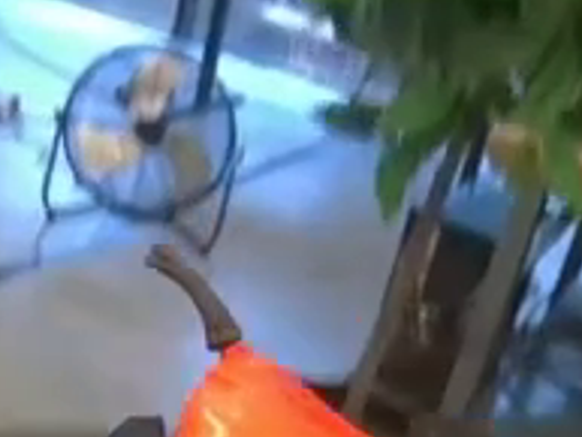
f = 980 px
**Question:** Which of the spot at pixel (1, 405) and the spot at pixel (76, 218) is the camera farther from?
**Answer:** The spot at pixel (76, 218).

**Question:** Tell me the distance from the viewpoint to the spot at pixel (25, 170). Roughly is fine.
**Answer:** About 3.4 m.

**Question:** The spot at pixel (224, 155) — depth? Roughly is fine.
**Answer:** About 3.1 m.

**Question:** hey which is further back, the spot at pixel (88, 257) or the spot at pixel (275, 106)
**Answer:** The spot at pixel (275, 106).

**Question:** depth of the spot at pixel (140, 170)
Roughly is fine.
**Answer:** About 3.1 m.

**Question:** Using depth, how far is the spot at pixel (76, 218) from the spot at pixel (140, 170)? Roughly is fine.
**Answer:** About 0.3 m.

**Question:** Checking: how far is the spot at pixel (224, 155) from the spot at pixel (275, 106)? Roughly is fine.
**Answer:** About 1.7 m.

